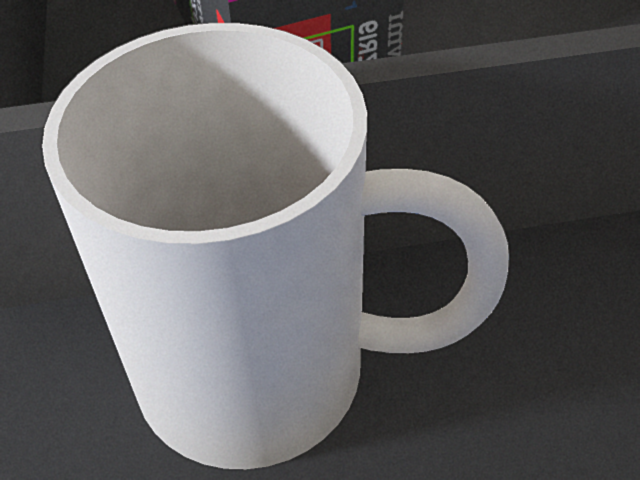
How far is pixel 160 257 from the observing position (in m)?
0.163

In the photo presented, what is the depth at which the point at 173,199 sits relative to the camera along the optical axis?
240 mm

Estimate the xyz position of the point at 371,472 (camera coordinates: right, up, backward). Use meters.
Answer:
(0.015, -0.066, -0.236)

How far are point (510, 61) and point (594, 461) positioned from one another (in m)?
0.117

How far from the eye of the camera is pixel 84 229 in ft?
0.557

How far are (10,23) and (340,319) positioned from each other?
0.607 ft

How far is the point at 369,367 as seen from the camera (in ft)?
0.845

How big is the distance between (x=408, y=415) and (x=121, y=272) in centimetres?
11.0

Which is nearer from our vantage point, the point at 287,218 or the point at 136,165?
the point at 287,218

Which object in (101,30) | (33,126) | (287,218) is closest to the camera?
(287,218)

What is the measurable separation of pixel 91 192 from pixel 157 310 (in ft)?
0.140

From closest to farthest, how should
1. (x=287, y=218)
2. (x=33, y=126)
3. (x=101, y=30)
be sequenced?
1. (x=287, y=218)
2. (x=33, y=126)
3. (x=101, y=30)

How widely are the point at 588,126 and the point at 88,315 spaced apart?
0.172 metres

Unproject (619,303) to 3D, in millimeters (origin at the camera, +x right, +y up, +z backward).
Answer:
(98, -21, -271)

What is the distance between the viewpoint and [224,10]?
27.7 cm

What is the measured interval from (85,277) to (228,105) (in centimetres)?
8.7

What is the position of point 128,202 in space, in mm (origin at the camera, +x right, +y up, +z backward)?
(-52, 10, -226)

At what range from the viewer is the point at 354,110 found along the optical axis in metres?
0.182

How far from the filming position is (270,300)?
178 mm

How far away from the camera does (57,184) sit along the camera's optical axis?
17.0 cm

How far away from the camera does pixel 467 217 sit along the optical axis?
0.618 ft

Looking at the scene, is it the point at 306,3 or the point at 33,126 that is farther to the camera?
the point at 306,3

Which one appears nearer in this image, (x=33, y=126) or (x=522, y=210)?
(x=33, y=126)
